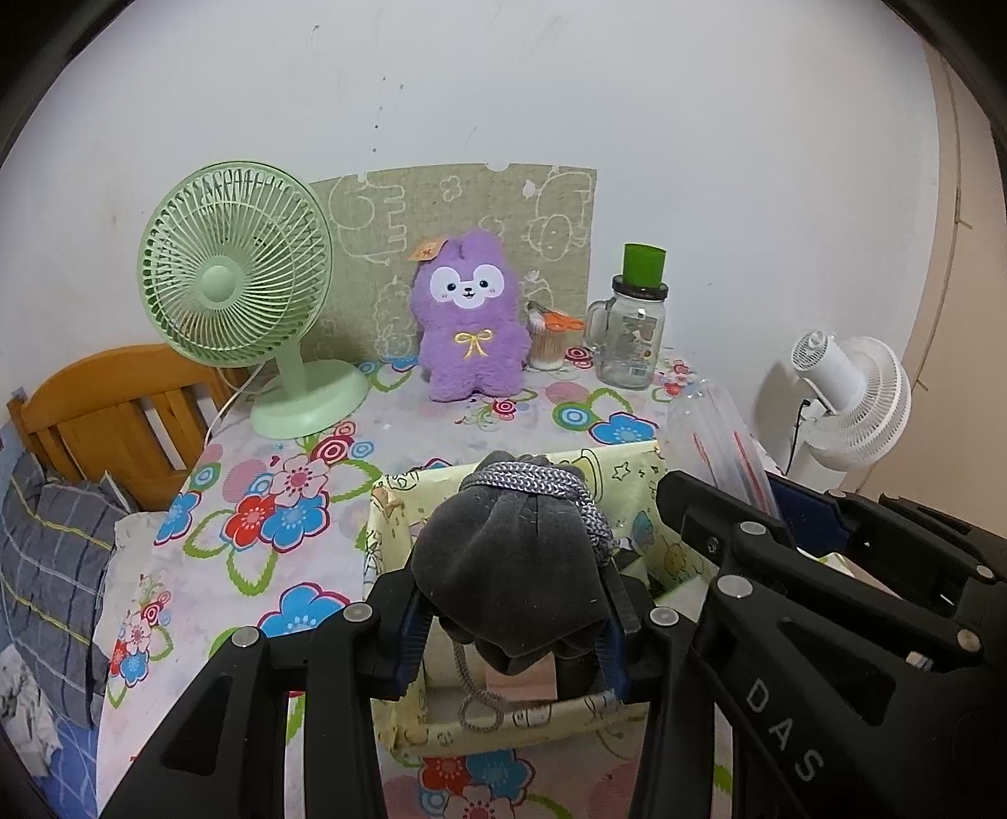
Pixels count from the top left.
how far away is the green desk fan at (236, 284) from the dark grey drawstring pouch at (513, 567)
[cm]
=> roughly 33.9 cm
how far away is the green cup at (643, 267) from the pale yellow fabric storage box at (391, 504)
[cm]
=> roughly 37.9 cm
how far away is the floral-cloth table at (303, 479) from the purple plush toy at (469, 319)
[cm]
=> roughly 25.7 cm
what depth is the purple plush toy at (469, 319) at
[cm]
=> roughly 43.3 cm
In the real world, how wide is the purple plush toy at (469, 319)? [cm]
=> roughly 12.7 cm
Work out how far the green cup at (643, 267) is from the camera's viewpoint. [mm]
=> roughly 404 mm
